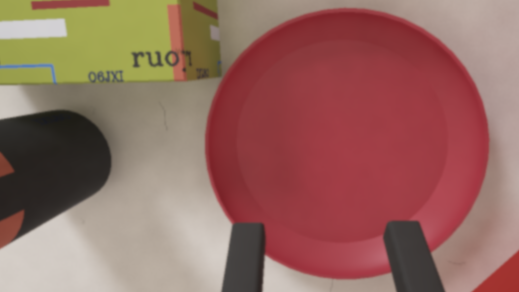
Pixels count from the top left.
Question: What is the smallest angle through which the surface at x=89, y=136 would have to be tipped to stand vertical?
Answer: ~0 degrees.

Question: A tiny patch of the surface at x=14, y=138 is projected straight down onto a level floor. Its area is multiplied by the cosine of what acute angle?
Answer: ~90 degrees.

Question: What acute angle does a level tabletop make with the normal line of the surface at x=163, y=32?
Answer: ~90 degrees.

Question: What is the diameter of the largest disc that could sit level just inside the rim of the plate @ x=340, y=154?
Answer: ~13cm.

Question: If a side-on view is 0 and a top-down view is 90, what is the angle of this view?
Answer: ~72 degrees.

